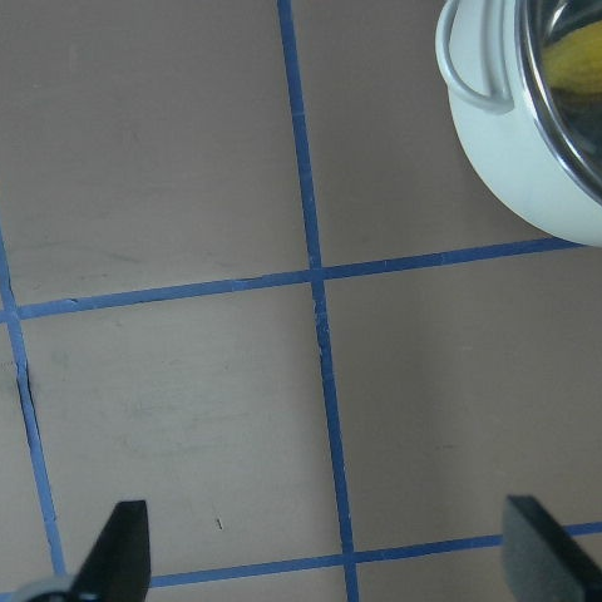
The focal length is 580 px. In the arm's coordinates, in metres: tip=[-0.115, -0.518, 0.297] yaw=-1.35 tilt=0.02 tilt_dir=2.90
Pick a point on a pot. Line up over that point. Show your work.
Pot: at (524, 162)
Where the gripper would land: (295, 329)
Offset right in the image ≈ 0.133 m
Offset up in the image ≈ 0.116 m
Image right, in the arm's axes = (cos(yaw), sin(yaw)) = (cos(-1.35), sin(-1.35)) = (0.219, -0.976)
Image up, in the arm's axes = (-sin(yaw), cos(yaw)) = (0.976, 0.219)
Move = offset right × image right + offset up × image up = 0.133 × (0.219, -0.976) + 0.116 × (0.976, 0.219) = (0.142, -0.104) m
New position = tip + move = (-0.115, -0.518) + (0.142, -0.104) = (0.027, -0.622) m
Length of the move = √(0.142² + (-0.104)²) = 0.176 m
Lined up to begin with (within 0.02 m)? 0.176 ≥ 0.02, so no
